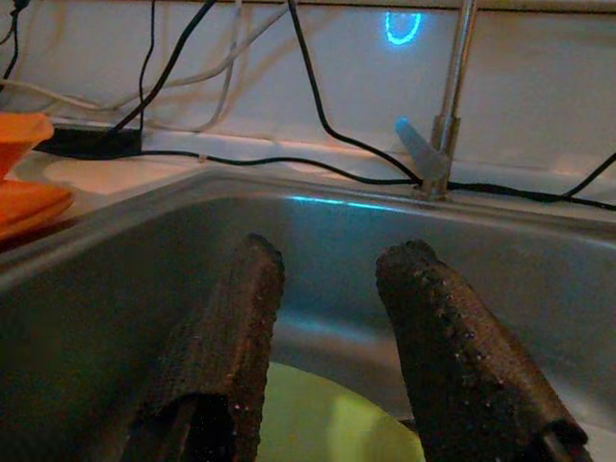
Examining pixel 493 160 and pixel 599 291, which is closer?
pixel 599 291

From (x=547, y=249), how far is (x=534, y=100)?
17.1cm

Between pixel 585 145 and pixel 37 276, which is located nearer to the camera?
pixel 37 276

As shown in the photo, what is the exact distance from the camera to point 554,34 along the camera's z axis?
397mm

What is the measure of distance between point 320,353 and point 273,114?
0.302 metres

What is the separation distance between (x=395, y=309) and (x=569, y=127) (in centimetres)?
44.7

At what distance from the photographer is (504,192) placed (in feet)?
1.481

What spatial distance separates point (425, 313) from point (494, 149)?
44.2 cm

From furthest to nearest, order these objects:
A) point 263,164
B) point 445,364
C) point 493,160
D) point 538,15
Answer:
point 263,164, point 493,160, point 538,15, point 445,364

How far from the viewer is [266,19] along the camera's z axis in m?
0.446

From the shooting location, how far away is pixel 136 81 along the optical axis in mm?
516

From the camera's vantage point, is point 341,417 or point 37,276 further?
point 341,417

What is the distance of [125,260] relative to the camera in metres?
0.289

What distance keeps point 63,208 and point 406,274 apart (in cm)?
26.6

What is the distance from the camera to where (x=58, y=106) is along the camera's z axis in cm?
56.5

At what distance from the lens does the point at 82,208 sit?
0.314 m

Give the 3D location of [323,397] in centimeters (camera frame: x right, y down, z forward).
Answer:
(1.5, 16.1, 35.4)

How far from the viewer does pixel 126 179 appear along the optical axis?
1.395 ft

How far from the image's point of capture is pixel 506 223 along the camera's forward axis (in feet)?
1.257

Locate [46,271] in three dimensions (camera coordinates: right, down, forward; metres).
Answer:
(-0.155, 0.028, 0.225)

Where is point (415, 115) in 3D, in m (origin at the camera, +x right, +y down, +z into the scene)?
(0.126, -0.129, 0.448)

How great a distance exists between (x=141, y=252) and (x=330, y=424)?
216 millimetres

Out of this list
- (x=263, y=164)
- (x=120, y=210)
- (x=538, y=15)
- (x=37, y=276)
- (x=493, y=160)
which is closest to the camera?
(x=37, y=276)
